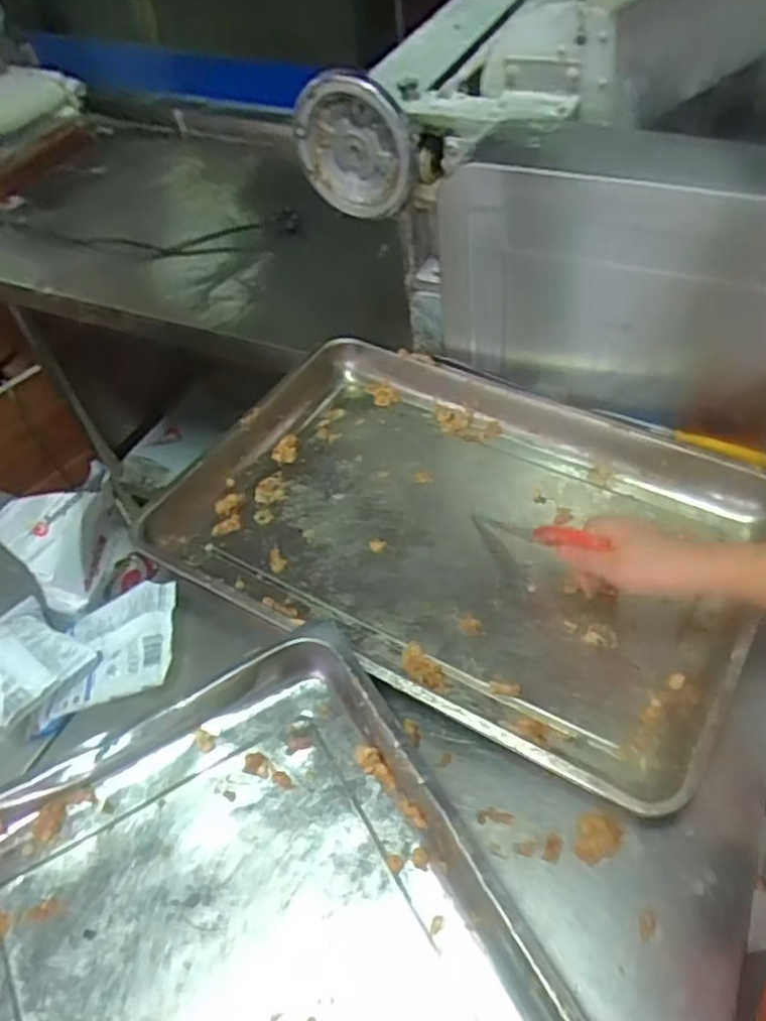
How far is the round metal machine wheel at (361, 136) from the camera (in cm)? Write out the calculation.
Edges: (353, 73), (353, 218)
Actual size ≈ 16.0 cm
Apparent size = 218 - 73 = 145 px
Focal length ≈ 700 px
Depth = focal length × actual size / apparent size = 700 × 16.0 / 145 = 77.2 cm
